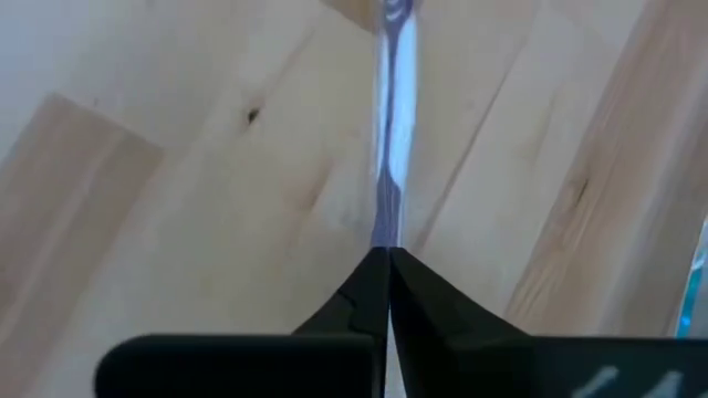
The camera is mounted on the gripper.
<question>Give me the depth of the point at [253, 136].
[A] 25.5 centimeters
[B] 12.4 centimeters</question>
<answer>B</answer>
<question>Tell me the distance from the camera to the point at [263, 159].
[A] 12.5 centimeters
[B] 47.8 centimeters
[C] 6.4 centimeters
[D] 24.4 centimeters</question>
<answer>A</answer>
<question>The point at [544, 90] from the point at [73, 126], distance?
[A] 9.3 centimeters
[B] 2.7 centimeters
[C] 5.0 centimeters
[D] 17.3 centimeters</question>
<answer>D</answer>
<question>How far does the camera sit from the point at [688, 377]?
[A] 2.3 centimeters
[B] 3.6 centimeters</question>
<answer>B</answer>
<question>The point at [253, 136] is how far from the point at [688, 377]?
[A] 22.5 centimeters
[B] 80.8 centimeters
[C] 42.6 centimeters
[D] 11.8 centimeters</question>
<answer>D</answer>
<question>I wonder if the point at [228, 173] is further away from the camera than the point at [544, 90].
[A] No
[B] Yes</question>
<answer>A</answer>
<question>What's the distance from my viewpoint to the point at [396, 94]?
[A] 8.8 centimeters
[B] 13.5 centimeters</question>
<answer>B</answer>
